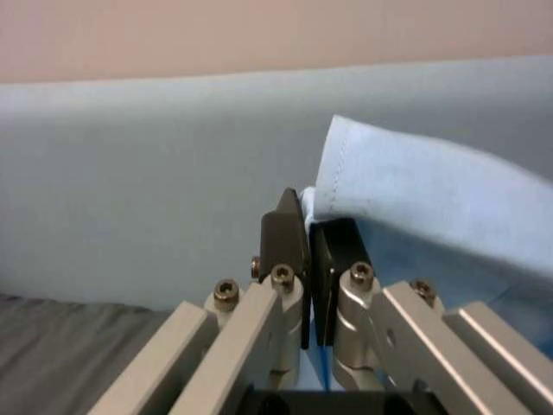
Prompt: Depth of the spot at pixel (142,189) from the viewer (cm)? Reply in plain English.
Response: The depth of the spot at pixel (142,189) is 55.8 cm.

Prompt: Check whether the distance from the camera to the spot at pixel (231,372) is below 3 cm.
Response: No

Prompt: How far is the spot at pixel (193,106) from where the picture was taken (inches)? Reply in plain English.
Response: Measured from the camera, the spot at pixel (193,106) is 19.7 in away.

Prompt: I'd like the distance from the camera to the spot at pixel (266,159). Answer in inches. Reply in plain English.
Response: In this image, the depth of the spot at pixel (266,159) is roughly 19.7 in.

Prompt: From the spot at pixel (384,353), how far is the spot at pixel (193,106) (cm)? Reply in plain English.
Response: As the crow flies, the spot at pixel (384,353) to the spot at pixel (193,106) is 48.7 cm.

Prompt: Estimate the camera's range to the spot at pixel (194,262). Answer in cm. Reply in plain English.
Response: The spot at pixel (194,262) appears at a camera distance of 59.1 cm.

